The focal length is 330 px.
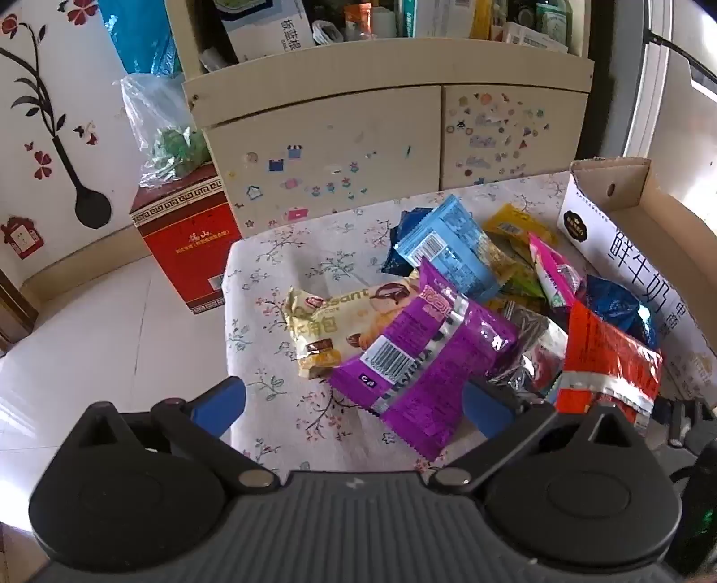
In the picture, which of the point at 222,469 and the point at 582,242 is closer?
the point at 222,469

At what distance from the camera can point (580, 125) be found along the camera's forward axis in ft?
1.234

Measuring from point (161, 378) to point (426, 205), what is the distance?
0.597 m

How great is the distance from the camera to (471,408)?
121 millimetres

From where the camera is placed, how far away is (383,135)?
0.344 metres

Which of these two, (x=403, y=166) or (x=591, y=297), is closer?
(x=591, y=297)

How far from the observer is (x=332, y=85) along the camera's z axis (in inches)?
11.34

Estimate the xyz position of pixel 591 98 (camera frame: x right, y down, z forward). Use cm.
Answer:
(41.6, -35.5, 39.2)

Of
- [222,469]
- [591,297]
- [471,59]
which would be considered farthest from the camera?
[471,59]

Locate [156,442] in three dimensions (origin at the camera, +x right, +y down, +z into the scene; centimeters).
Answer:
(-5.7, 4.1, 7.8)

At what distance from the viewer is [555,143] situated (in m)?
0.396

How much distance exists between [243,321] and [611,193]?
0.463 metres

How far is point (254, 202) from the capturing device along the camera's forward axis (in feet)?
1.206

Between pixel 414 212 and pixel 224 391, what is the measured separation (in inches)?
9.70

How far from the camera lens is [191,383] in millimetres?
584

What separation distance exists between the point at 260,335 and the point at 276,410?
0.250 ft

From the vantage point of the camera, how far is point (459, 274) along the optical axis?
255mm

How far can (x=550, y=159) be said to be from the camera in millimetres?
418

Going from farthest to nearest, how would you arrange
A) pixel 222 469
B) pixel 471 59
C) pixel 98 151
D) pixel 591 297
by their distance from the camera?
pixel 98 151, pixel 471 59, pixel 591 297, pixel 222 469

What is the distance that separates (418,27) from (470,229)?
0.772ft

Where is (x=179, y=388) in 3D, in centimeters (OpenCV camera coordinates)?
(-34.7, 17.3, 58.0)

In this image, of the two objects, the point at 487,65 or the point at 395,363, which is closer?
the point at 395,363

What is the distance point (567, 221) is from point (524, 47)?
22.6cm
